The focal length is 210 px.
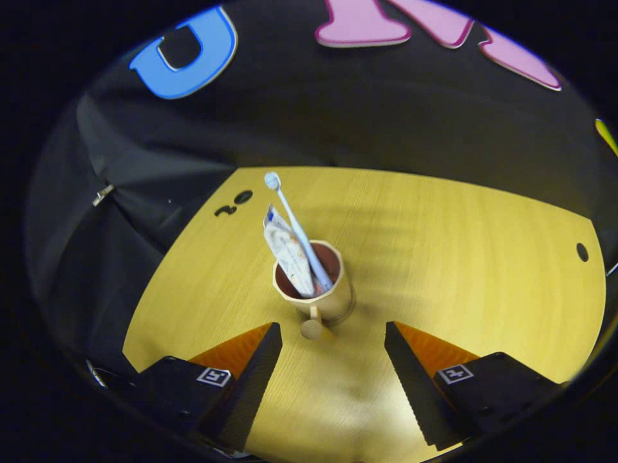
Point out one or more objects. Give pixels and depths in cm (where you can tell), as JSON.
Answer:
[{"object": "desktop", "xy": [464, 257], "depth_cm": 31.3}, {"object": "toothbrush", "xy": [297, 225]}, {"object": "cup", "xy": [319, 289], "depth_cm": 27.0}, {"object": "toothpaste", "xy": [286, 251]}]

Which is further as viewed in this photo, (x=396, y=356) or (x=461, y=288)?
(x=461, y=288)

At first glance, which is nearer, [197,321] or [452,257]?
[452,257]

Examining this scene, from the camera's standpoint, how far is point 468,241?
0.331 m

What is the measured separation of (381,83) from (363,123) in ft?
0.415

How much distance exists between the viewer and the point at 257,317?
0.366 metres

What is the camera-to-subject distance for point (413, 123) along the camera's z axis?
0.335 m

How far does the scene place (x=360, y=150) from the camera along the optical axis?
473 mm

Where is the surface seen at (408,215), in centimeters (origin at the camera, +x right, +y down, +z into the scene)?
(21.9, -4.1, 42.0)

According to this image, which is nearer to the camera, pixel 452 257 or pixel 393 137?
pixel 452 257

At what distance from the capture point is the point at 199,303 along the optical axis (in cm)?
42.6

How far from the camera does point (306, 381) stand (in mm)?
258

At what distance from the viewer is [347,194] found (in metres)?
0.519

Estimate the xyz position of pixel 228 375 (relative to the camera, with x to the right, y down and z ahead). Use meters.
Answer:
(-0.040, 0.074, 0.068)

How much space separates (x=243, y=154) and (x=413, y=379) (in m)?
0.697

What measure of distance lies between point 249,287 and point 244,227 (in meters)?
0.204

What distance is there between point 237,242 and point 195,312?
23.2 centimetres

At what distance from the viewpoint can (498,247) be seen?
0.965ft
